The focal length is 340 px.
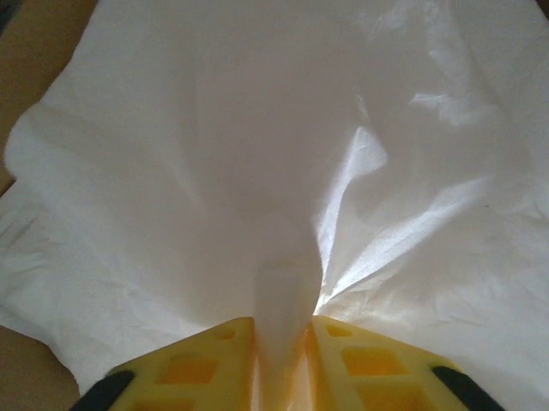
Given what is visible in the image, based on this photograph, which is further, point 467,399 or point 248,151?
point 248,151

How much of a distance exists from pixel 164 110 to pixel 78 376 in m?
0.105

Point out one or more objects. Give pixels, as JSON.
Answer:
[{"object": "brown tray", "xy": [39, 68]}]

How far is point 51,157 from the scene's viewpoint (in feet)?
0.360

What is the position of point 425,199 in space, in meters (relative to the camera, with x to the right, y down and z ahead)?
(0.044, -0.002, 0.100)

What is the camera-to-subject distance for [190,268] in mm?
113

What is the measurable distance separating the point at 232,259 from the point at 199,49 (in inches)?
2.47

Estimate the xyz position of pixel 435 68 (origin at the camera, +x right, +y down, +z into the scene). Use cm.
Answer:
(4.5, -3.9, 9.5)

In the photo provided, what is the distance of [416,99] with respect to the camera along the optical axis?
0.314 feet

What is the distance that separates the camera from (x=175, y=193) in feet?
0.349

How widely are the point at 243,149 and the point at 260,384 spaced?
64 mm

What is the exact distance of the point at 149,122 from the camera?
0.101 m

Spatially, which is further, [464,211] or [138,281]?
[138,281]

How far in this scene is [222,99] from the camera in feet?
0.324

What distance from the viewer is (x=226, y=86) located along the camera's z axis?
0.098 m

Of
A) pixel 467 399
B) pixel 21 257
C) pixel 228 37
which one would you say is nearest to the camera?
pixel 467 399

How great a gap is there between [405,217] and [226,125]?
0.061m

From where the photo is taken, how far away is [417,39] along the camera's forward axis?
0.093 meters
